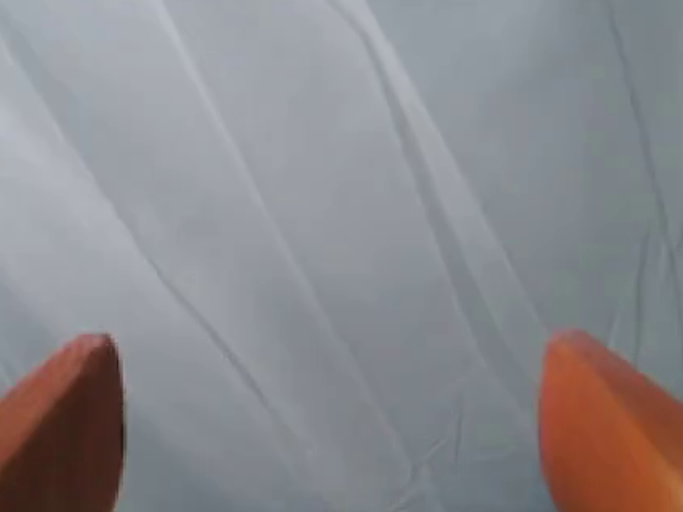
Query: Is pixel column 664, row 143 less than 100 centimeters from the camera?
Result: Yes.
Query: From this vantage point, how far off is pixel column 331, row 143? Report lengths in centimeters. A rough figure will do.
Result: Approx. 63 centimeters.
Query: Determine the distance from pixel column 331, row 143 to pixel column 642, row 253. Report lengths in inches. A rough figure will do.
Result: Approx. 11 inches.
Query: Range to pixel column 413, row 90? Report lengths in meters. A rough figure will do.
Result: Approx. 0.62 meters.
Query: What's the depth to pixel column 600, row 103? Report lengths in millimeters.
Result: Approx. 633 millimeters.
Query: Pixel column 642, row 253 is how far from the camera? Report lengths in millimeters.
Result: Approx. 686 millimeters.
